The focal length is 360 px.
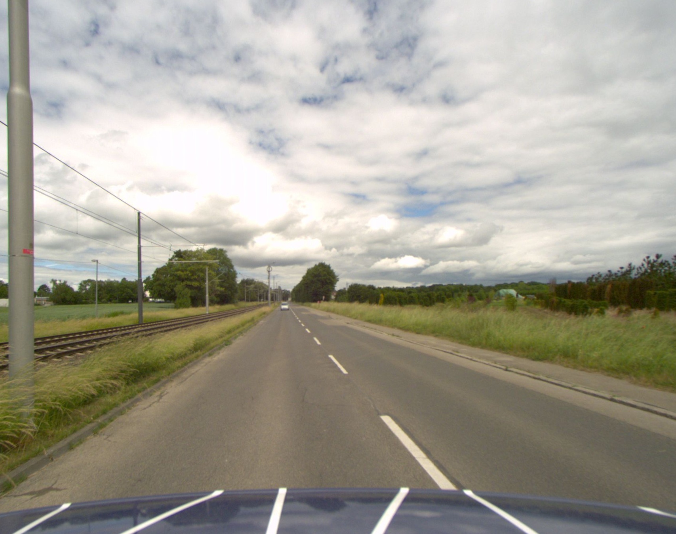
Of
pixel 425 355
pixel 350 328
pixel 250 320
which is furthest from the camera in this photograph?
pixel 250 320

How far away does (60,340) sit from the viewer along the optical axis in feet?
54.2

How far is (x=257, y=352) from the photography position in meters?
12.4

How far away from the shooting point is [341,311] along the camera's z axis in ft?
152

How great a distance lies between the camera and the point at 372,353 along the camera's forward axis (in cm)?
1209

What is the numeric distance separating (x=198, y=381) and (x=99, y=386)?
10.7 feet

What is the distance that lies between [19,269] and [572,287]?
242 feet

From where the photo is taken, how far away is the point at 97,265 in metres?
29.8

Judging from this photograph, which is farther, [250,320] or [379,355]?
[250,320]

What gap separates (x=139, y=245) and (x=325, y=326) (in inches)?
847

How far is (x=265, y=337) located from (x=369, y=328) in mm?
7172

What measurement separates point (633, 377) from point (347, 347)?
26.2ft

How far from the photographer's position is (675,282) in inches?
1358

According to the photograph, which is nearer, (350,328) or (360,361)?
(360,361)

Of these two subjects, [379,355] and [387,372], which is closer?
[387,372]

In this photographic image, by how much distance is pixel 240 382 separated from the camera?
7.49 metres

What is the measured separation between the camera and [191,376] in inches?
318

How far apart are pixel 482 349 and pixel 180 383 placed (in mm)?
9545

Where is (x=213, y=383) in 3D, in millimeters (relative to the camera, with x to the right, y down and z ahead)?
(-2738, 2524, 7320)

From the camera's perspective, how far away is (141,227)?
33.9 metres

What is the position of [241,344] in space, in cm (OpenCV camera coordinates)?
(-414, 329, 1465)

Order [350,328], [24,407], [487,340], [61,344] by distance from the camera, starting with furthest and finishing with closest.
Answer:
[350,328]
[61,344]
[487,340]
[24,407]

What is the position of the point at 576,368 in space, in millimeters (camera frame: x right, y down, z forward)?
(5245, 2324, 8806)
